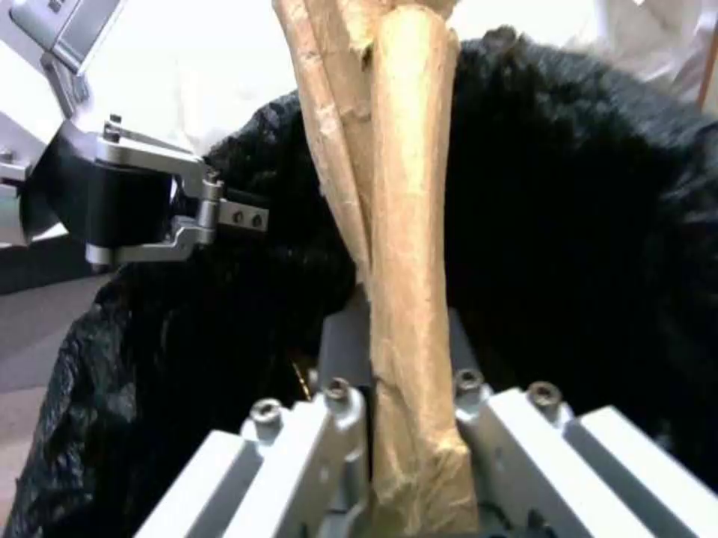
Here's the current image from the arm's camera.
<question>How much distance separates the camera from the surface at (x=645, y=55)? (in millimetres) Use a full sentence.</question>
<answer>Seen from the camera, the surface at (x=645, y=55) lies at a depth of 667 mm.</answer>
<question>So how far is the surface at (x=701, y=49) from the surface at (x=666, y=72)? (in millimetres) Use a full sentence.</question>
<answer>The direct distance between the surface at (x=701, y=49) and the surface at (x=666, y=72) works out to 143 mm.</answer>
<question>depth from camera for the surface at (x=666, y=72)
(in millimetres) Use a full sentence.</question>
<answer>In this image, the depth of the surface at (x=666, y=72) is roughly 663 mm.</answer>
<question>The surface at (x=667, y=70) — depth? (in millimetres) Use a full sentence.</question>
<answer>From the lens, the surface at (x=667, y=70) is about 663 mm away.</answer>
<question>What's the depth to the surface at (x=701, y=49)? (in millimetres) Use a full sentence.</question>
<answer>The image puts the surface at (x=701, y=49) at a depth of 724 mm.</answer>
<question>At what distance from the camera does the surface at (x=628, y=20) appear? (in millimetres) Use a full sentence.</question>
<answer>Seen from the camera, the surface at (x=628, y=20) lies at a depth of 629 mm.</answer>
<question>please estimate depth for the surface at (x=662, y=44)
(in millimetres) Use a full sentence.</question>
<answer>The z-distance from the camera to the surface at (x=662, y=44) is 656 mm.</answer>
